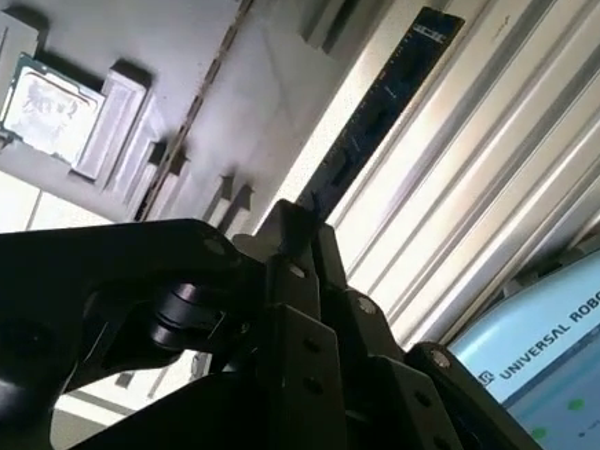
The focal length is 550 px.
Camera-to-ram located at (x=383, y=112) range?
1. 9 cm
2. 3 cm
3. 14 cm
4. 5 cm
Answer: 3.
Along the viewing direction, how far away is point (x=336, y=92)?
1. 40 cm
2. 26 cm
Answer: 2.
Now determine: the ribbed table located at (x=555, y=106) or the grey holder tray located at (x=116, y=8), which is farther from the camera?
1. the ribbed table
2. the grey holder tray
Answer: 1.
